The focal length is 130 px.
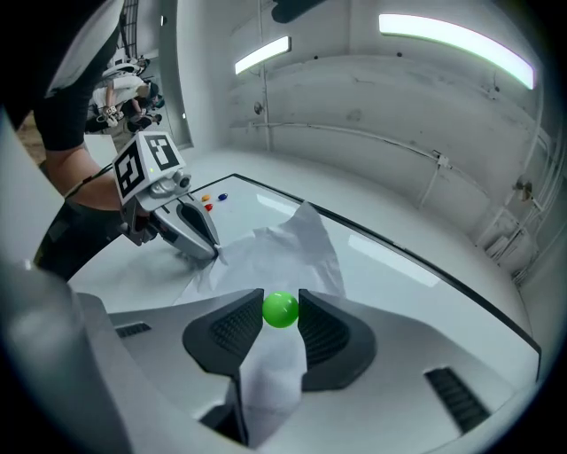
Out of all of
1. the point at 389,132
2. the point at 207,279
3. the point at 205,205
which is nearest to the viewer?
the point at 207,279

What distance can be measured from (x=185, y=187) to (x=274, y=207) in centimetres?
18.9

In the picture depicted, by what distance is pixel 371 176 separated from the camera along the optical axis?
4.136ft

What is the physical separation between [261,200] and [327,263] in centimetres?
23.4

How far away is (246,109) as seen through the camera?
2.161 m

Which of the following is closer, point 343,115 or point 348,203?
point 348,203

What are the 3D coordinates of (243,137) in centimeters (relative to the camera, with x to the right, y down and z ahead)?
(-93.6, -203.9, 270.0)

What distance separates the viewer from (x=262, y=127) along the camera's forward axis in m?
2.091

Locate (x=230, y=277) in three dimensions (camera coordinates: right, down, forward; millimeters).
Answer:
(-76, 74, 178)

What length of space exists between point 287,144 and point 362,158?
1197 millimetres

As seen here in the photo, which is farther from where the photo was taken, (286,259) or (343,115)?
(343,115)

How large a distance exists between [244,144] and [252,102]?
99.1 centimetres

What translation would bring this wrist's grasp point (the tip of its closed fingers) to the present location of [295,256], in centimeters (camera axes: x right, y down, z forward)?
(2.5, -0.6, 9.2)

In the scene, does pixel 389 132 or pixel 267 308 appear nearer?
pixel 267 308

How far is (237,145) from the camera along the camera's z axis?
9.812 feet

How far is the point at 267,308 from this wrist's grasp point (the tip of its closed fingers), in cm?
2.1

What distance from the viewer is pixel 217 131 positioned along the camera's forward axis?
2615mm

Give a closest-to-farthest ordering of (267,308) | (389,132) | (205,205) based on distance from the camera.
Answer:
(267,308)
(205,205)
(389,132)

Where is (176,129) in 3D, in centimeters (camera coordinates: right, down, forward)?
(-241.8, -219.3, 213.5)

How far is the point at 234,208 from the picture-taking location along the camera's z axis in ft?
1.064

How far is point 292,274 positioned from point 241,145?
139.82 inches

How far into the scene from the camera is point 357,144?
3.927ft

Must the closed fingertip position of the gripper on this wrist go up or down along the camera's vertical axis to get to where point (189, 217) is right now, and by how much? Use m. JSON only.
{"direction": "up", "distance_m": 0.067}

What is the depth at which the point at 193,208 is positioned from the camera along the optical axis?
0.192m

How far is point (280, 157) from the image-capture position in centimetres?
198.3

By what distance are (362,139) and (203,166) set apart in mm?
2375

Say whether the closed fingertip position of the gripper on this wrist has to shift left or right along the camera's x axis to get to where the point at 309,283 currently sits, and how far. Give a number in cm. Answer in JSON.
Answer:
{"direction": "right", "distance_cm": 4.1}
